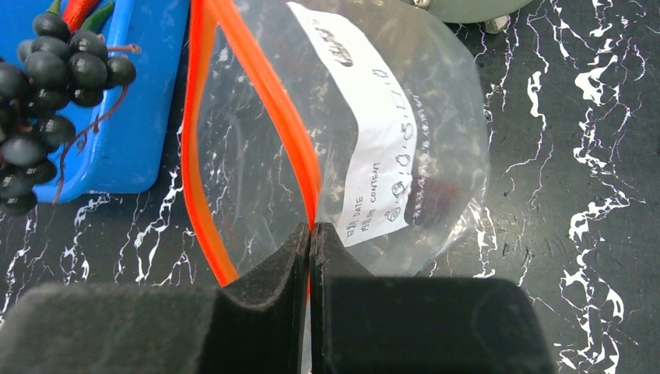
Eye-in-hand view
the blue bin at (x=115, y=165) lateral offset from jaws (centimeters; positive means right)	-22
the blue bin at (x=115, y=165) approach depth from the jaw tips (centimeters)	17
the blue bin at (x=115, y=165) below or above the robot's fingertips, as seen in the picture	above
